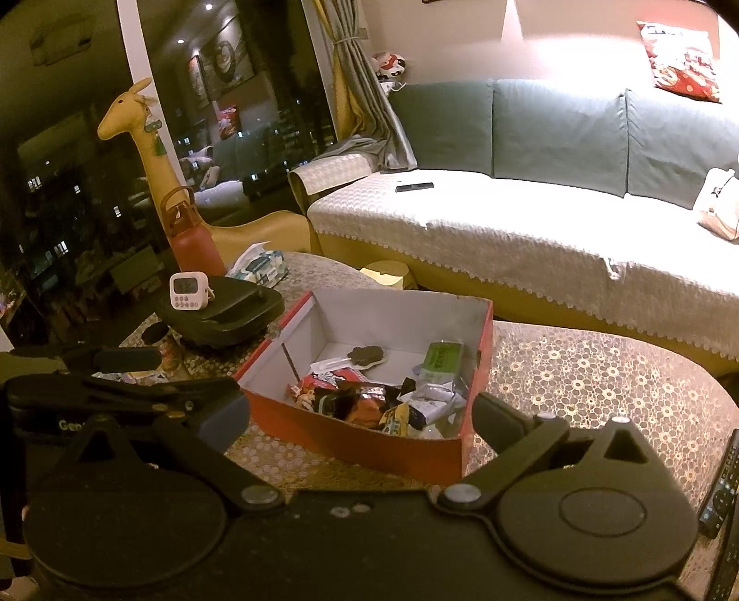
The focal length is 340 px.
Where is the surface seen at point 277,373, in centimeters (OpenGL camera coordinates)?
(-12.0, -8.4, -47.8)

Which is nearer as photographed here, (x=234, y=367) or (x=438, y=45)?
(x=234, y=367)

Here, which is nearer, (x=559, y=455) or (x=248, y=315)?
(x=559, y=455)

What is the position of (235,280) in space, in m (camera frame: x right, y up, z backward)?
(-0.247, 0.066, -0.645)

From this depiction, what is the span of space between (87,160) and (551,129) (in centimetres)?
328.7

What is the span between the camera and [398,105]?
161.6 cm

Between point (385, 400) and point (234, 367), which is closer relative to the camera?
point (385, 400)

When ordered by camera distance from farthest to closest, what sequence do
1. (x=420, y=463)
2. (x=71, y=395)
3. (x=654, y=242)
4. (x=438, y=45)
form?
1. (x=438, y=45)
2. (x=654, y=242)
3. (x=420, y=463)
4. (x=71, y=395)

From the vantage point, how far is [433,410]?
1.201ft

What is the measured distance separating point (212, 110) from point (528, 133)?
3.407 meters

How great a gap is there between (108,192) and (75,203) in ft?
1.117

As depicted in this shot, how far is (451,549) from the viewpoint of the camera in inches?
1.71

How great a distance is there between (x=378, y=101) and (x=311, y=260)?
1163mm

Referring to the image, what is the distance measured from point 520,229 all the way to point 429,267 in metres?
0.381

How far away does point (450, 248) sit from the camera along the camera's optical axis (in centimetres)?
112.5

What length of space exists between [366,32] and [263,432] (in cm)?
210.1

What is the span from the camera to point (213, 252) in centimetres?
76.8

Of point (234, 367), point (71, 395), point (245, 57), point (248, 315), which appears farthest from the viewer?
point (245, 57)

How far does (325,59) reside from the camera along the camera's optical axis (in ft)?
5.296

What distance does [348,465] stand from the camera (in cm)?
39.8

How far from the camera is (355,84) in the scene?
1.520m

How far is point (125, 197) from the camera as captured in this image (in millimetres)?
2206

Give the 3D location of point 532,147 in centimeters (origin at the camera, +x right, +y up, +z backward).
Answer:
(75.0, 73.2, -125.6)
